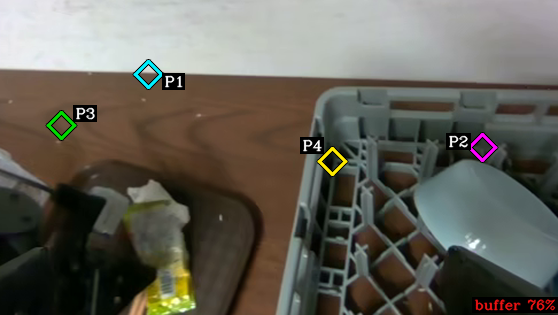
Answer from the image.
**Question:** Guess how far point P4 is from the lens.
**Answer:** The camera is 432 millimetres from point P4.

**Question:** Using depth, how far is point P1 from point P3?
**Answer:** Looks like 173 millimetres.

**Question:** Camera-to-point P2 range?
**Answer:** Its depth is about 405 millimetres.

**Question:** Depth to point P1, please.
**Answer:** Roughly 623 millimetres from the viewpoint.

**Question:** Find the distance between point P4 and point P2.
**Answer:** About 156 millimetres, straight-line.

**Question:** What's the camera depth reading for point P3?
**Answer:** Roughly 609 millimetres from the viewpoint.

